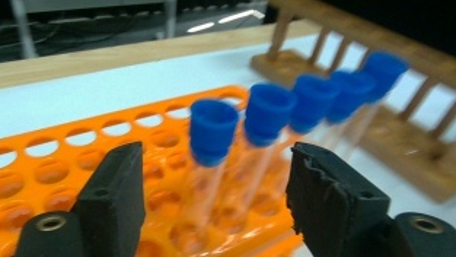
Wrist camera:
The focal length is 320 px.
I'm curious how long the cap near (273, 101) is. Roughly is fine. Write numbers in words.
two centimetres
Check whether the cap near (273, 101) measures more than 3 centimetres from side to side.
no
